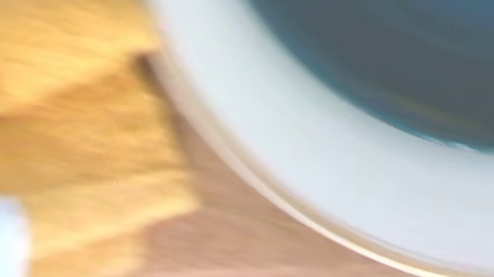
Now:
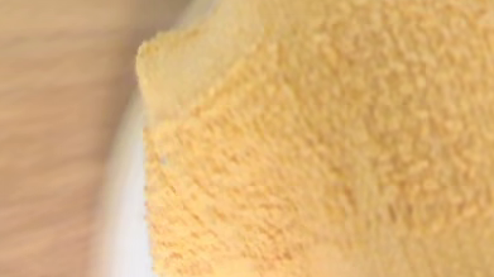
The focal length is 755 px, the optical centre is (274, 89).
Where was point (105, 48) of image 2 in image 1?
out of view
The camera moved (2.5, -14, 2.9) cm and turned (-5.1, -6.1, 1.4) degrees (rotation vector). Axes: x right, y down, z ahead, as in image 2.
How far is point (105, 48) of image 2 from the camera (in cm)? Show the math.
In image 1: out of view, so can't triangulate
Estimated depth ~ 23.3 cm
